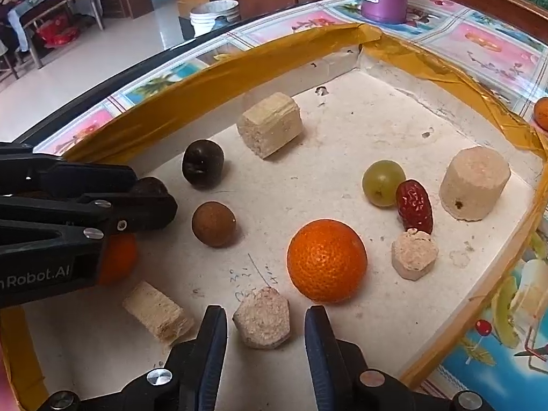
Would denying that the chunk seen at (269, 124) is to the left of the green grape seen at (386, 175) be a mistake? yes
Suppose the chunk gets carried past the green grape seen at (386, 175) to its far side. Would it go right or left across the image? right
